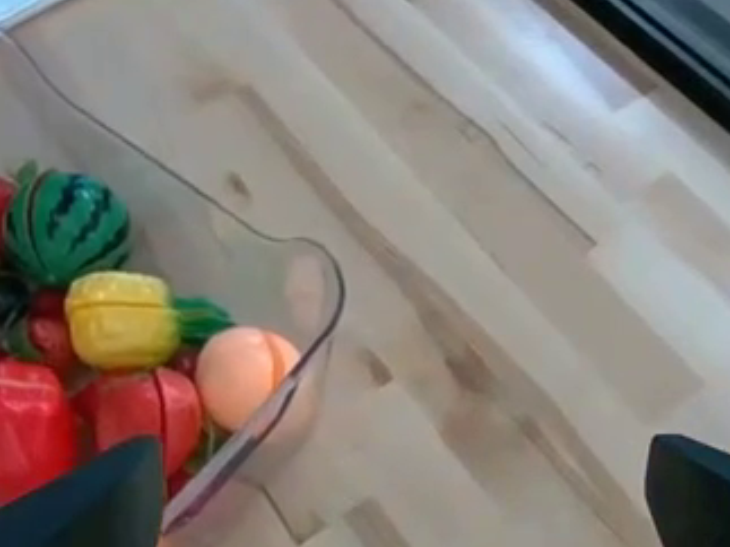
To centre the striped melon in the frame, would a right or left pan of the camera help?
Left.
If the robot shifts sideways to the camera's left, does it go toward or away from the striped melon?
Toward.
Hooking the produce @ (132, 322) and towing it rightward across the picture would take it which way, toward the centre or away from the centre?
Toward the centre.
